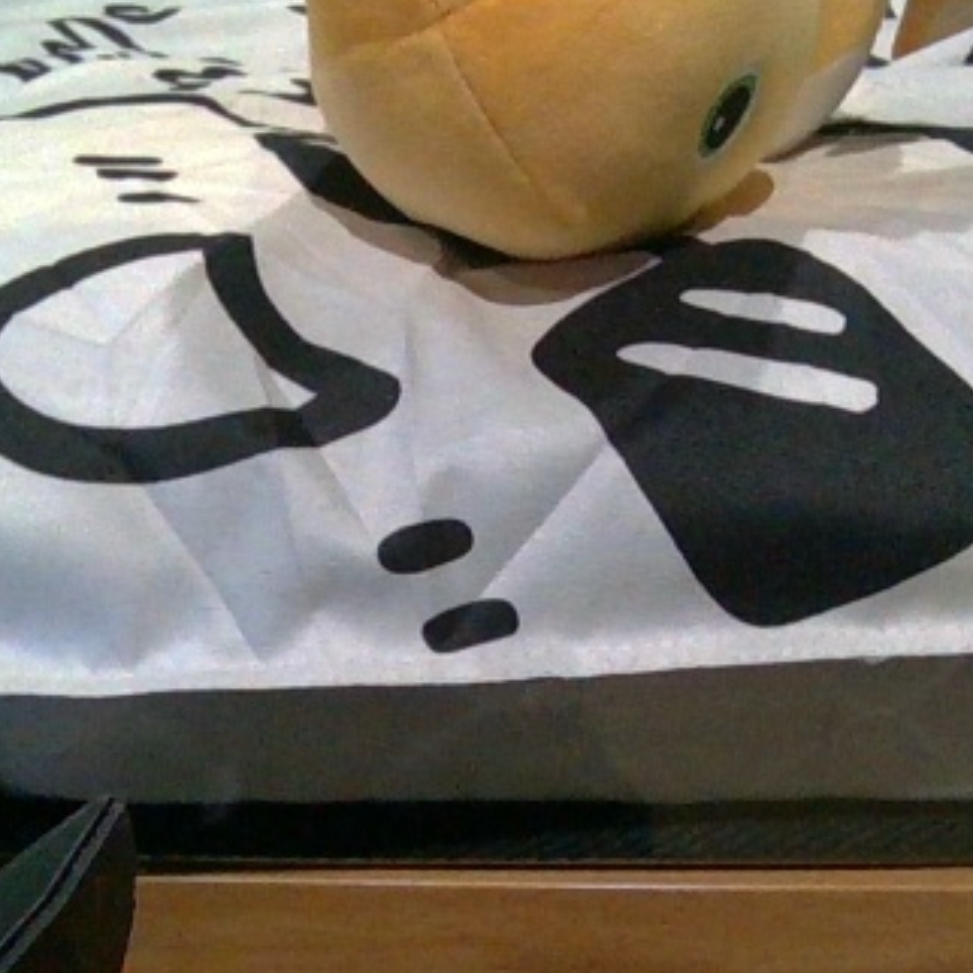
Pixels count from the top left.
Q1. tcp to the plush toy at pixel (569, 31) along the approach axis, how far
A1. The plush toy at pixel (569, 31) is 146 millimeters ahead.

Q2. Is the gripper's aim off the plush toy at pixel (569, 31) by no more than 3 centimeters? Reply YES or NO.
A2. NO

